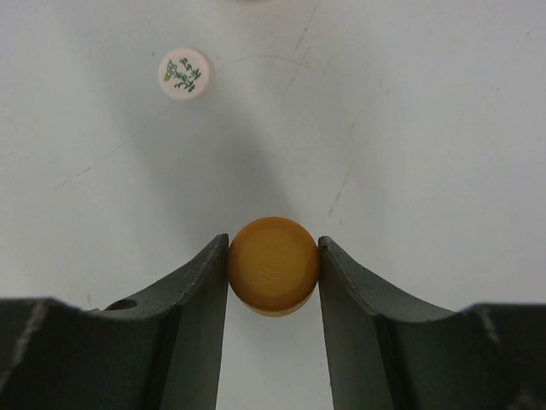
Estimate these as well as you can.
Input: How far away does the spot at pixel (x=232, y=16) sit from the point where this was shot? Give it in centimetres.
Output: about 18.9 centimetres
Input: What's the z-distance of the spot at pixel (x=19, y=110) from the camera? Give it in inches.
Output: about 7.9 inches
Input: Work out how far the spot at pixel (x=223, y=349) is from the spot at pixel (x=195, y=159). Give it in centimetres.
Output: about 11.2 centimetres
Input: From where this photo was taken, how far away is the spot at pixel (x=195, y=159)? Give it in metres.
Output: about 0.193 metres
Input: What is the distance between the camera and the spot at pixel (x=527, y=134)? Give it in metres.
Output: about 0.179 metres
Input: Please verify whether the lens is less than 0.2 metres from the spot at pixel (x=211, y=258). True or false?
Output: true
